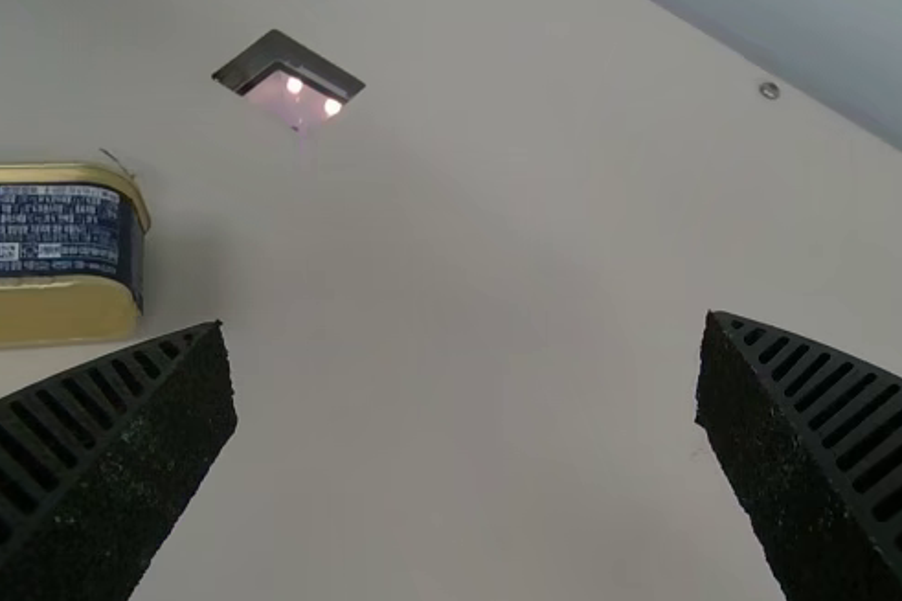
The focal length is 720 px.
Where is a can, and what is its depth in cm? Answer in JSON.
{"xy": [28, 245], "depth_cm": 25.3}
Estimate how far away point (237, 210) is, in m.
0.34
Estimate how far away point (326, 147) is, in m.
0.37
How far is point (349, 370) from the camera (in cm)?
31.9
